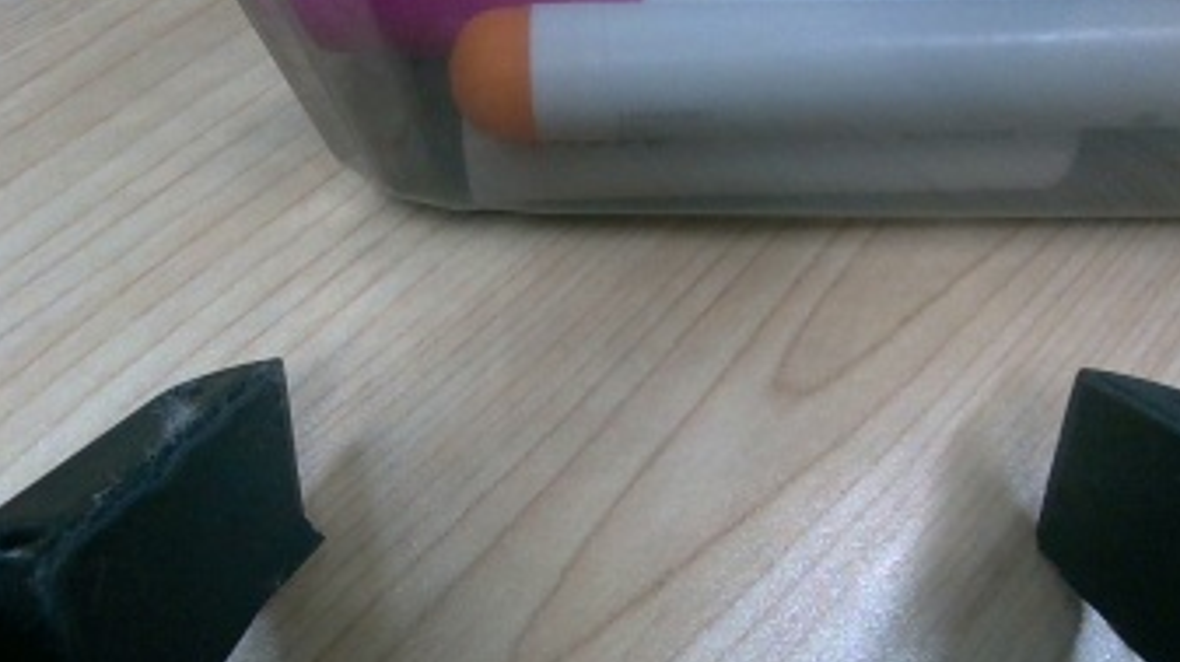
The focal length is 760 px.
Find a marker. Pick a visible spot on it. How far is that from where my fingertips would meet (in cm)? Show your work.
Where the fingertips would meet: pixel (663, 418), depth: about 11.4 cm
Marker: pixel (590, 71), depth: about 8.9 cm
Ahead = object depth - fingertip depth = 8.9 - 11.4 = -2.5 cm
Right of the fingertips: about -1.1 cm
Down from the fingertips: about -4.2 cm
Total distance = sqrt(ahead^2 + right^2 + down^2) = sqrt((-2.5)^2 + (-1.1)^2 + (-4.2)^2) = 5.0 cm
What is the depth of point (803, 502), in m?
0.099
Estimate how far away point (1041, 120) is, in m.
0.094
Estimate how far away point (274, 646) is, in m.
0.091
